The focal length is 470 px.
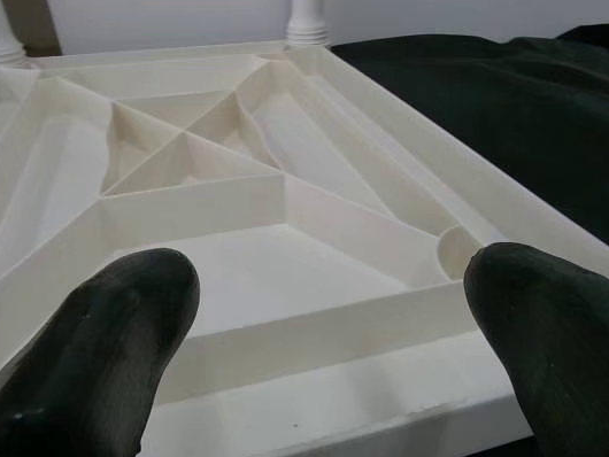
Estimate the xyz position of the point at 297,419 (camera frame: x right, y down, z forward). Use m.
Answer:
(-0.003, 0.064, 0.156)

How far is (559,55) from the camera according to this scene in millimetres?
566

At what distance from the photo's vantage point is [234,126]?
0.36 metres

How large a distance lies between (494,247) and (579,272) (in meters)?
0.02

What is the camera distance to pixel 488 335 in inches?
3.75

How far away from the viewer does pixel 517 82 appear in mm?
471

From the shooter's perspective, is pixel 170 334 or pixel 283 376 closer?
pixel 170 334

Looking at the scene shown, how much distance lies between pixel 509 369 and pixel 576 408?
0.061 ft

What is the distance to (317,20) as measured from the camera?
1.598 ft

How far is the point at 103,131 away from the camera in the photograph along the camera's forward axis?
13.55 inches

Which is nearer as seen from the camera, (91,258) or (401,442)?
(401,442)

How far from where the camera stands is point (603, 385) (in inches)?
2.54

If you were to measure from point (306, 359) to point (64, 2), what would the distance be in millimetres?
457

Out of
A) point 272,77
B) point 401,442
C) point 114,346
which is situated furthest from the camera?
point 272,77

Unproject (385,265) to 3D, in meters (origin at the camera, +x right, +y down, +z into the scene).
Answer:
(0.039, 0.018, 0.226)

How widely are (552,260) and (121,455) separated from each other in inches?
3.03

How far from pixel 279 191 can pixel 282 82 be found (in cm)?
23.4

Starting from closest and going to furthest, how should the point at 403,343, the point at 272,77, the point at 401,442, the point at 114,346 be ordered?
the point at 114,346, the point at 401,442, the point at 403,343, the point at 272,77

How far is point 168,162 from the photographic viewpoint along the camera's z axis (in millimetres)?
279

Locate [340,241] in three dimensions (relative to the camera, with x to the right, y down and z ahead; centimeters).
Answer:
(1.8, 0.7, 24.0)

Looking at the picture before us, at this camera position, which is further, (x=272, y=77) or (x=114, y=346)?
(x=272, y=77)

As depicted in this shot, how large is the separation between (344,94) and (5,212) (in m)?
0.27

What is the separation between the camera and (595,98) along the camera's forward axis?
0.44 meters
